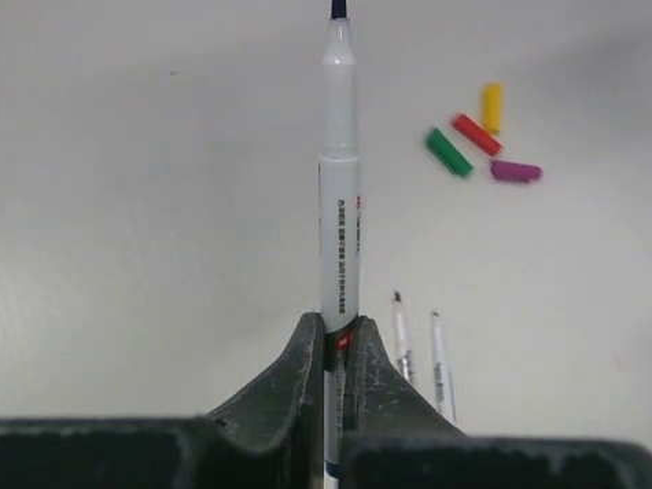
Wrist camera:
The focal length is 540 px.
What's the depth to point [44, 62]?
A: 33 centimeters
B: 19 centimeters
A: 33 centimeters

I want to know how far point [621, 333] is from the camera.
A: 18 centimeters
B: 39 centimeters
B: 39 centimeters

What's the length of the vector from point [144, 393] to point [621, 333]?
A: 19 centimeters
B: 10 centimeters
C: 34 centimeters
C: 34 centimeters

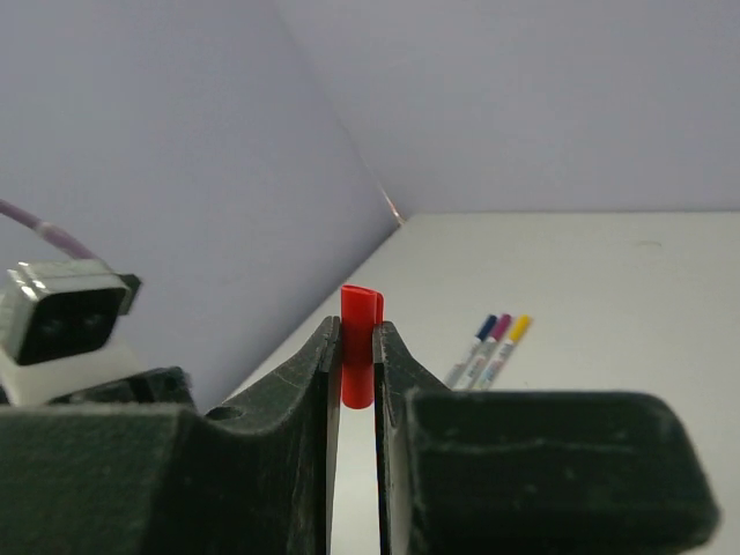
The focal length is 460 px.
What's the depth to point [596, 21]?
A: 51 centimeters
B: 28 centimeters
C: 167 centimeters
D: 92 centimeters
A: 51 centimeters

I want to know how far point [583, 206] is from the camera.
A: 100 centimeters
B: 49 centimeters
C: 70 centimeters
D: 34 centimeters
C: 70 centimeters

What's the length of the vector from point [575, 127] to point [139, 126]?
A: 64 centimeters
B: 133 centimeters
A: 64 centimeters

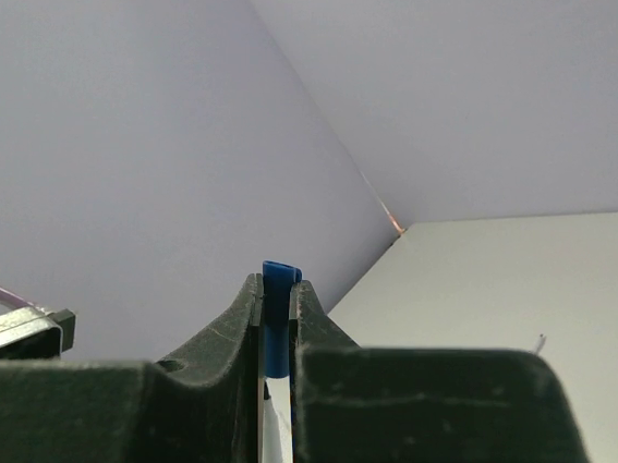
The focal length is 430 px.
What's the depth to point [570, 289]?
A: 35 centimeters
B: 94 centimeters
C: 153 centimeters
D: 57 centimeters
D: 57 centimeters

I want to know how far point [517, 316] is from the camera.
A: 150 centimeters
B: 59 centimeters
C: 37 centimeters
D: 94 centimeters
B: 59 centimeters

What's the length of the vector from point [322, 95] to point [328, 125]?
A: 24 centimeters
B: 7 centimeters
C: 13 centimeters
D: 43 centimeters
B: 7 centimeters

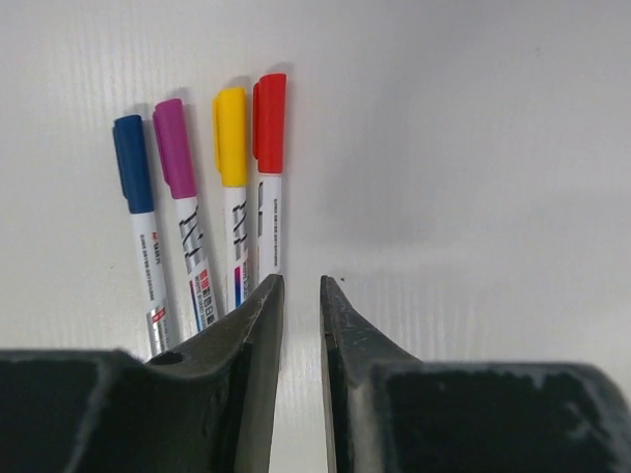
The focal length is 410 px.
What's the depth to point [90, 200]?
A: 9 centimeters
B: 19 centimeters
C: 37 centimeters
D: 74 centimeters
B: 19 centimeters

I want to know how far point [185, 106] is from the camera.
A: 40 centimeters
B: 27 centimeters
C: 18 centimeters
C: 18 centimeters

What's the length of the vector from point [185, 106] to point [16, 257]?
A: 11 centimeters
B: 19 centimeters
A: 11 centimeters

